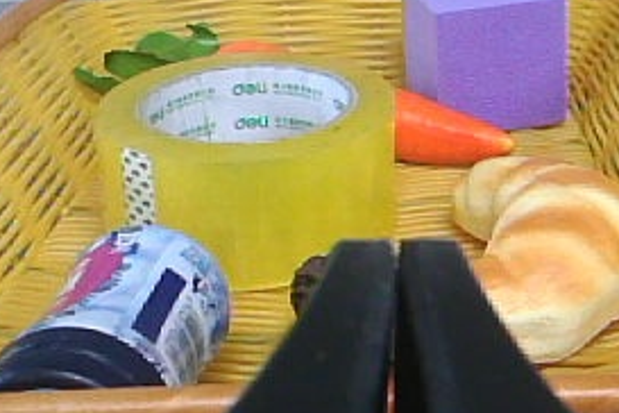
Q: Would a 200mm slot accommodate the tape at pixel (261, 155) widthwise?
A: yes
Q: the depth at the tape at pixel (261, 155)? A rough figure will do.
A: about 365mm
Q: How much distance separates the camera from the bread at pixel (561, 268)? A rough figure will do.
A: about 322mm
